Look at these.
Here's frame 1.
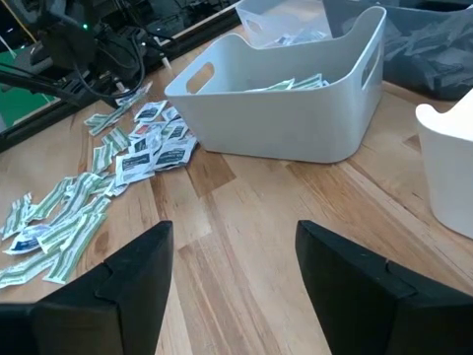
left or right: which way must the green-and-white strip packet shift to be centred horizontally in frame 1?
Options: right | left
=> right
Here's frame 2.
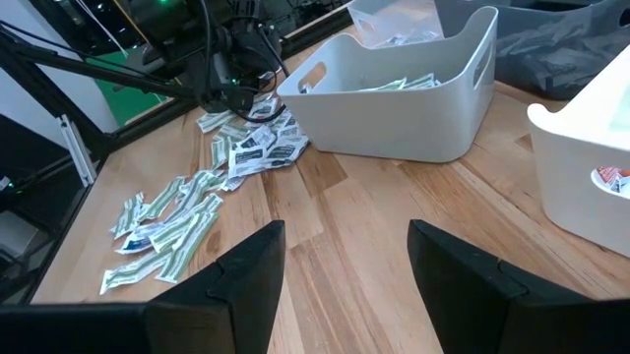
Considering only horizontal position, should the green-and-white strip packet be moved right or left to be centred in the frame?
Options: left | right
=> right
